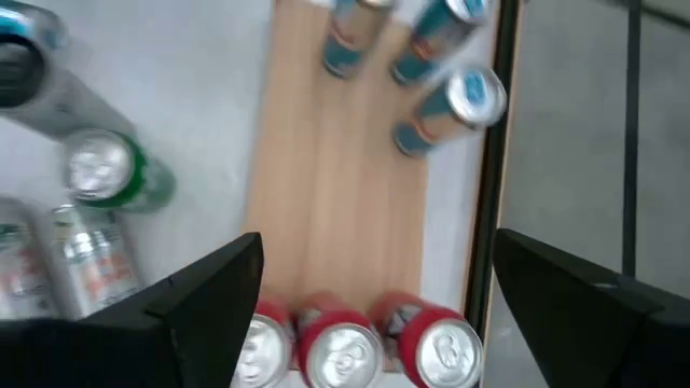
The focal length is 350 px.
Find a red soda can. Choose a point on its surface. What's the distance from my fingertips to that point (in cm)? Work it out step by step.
Where the fingertips would meet: pixel (378, 254), depth ≈ 10.9 cm
Red soda can: pixel (339, 343), depth ≈ 24.6 cm
Forward = object depth - fingertip depth = 24.6 - 10.9 = 13.7 cm
Right of the fingertips ≈ -1.4 cm
Down from the fingertips ≈ 8.6 cm
Distance = √(forward² + right² + down²) = √(13.7² + (-1.4)² + 8.6²) = 16.2 cm
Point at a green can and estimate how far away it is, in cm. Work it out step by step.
Position in the image: (115, 178)
Edge pixels: (115, 208), (122, 134)
Apparent size = √((122 - 115)² + (208 - 134)²) = 74 px
Actual size ≈ 5.9 cm
Distance = focal length × actual size / apparent size = 350 × 5.9 / 74 = 27.9 cm
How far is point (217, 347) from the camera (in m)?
0.08
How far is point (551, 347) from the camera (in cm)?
8.0
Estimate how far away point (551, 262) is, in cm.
8.0
